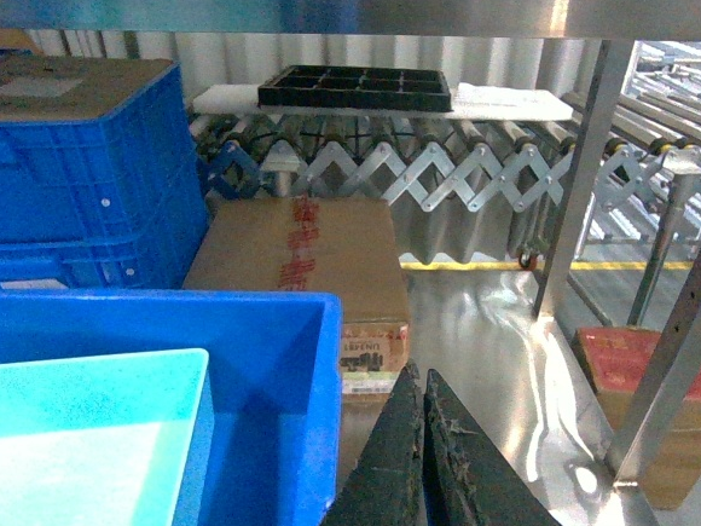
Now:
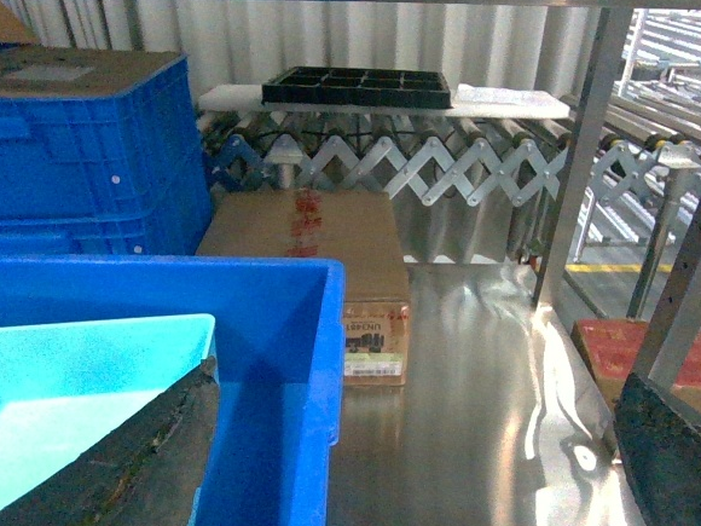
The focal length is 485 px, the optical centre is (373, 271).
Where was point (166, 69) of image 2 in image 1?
[157, 81]
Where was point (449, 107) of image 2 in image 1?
[449, 110]
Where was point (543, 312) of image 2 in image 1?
[544, 323]
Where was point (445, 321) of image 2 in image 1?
[444, 331]
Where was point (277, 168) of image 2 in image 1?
[273, 176]
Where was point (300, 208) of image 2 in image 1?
[297, 218]
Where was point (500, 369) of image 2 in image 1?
[501, 383]
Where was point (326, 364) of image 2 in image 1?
[322, 421]
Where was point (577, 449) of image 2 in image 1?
[578, 471]
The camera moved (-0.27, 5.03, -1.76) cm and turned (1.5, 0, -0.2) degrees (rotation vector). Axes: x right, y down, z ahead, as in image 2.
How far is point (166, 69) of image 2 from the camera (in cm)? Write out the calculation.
Same point in image 1: (157, 81)
Lens distortion: small
Corrected for the turn = (157, 81) rotated by (-1.5, 0, 0.2) degrees = (160, 95)
Disparity in y = 95 - 69 = 26 px
Pixels from centre = 95 - 271 = -176 px
Depth = (focal length * move down - pixels from centre * move ahead) / disparity = (485 * 5.03 - (-176) * (-1.76)) / 26 = (2439.55 - 309.76) / 26 = 2129.79 / 26 = 81.9 cm
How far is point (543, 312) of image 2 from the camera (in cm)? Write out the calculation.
Same point in image 1: (544, 323)
Lens distortion: small
Corrected for the turn = (544, 323) rotated by (-1.5, 0, 0.2) degrees = (544, 336)
Disparity in y = 336 - 312 = 24 px
Pixels from centre = 336 - 271 = 65 px
Depth = (focal length * move down - pixels from centre * move ahead) / disparity = (485 * 5.03 - 65 * (-1.76)) / 24 = (2439.55 - (-114.4)) / 24 = 2553.95 / 24 = 106.4 cm
